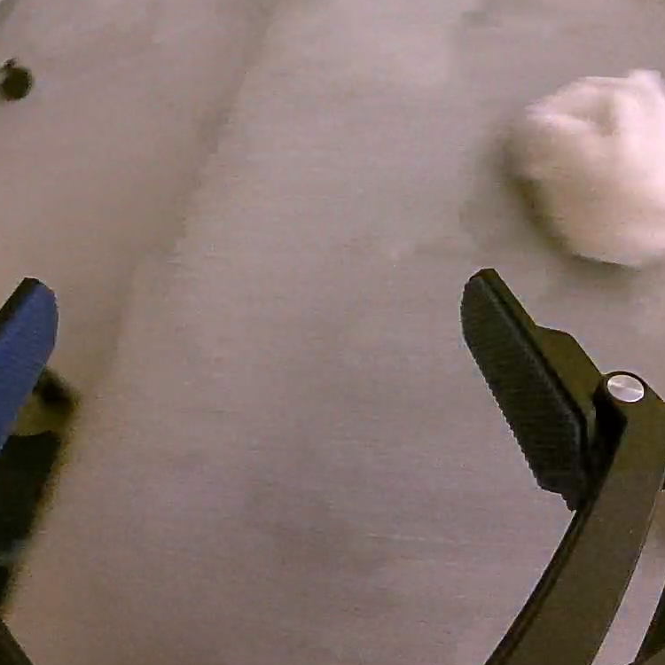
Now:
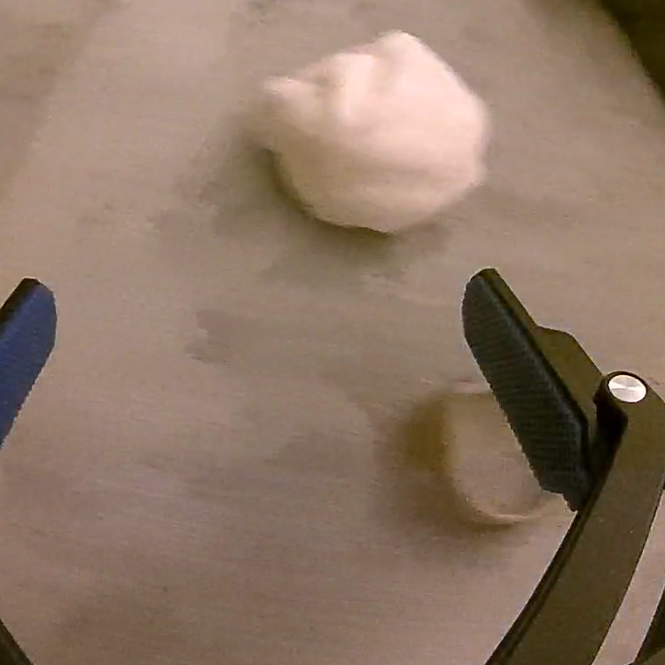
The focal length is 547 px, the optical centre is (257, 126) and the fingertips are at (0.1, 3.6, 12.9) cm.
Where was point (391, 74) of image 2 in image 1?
[652, 116]
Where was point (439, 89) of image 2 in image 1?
out of view
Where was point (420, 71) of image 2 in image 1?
out of view
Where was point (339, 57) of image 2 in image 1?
[592, 91]
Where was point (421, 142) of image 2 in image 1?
out of view
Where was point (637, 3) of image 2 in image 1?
out of view
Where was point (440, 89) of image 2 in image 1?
out of view
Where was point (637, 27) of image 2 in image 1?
out of view
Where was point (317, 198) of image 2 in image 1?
[577, 232]
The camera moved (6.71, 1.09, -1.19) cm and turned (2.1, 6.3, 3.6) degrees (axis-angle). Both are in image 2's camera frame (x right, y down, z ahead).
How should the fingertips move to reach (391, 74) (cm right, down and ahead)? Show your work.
Same point in image 1: (652, 116)
Lens distortion: too large to triangulate
Depth by eye ~ 16.7 cm
Right of the camera = (x - centre x) * depth / focal length = (391 - 257) * 16.7 / 547 = 4.1 cm
Down from the camera = (y - centre y) * depth / focal length = (74 - 126) * 16.7 / 547 = -1.6 cm
Offset = (right, down, depth) - fingertips = (4.1, -1.6, 16.7) - (0.1, 3.6, 12.9) = (4.0, -5.2, 3.8) cm
Between the fingers? no
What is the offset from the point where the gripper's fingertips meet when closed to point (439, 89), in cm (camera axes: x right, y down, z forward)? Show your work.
Same point in image 1: out of view, so can't triangulate
Depth by eye ~ 17.0 cm
Right of the camera ~ 5.9 cm
Down from the camera ~ -1.2 cm
Offset = (right, down, depth) - fingertips = (5.9, -1.2, 17.0) - (0.1, 3.6, 12.9) = (5.8, -4.8, 4.1) cm
Between the fingers? no
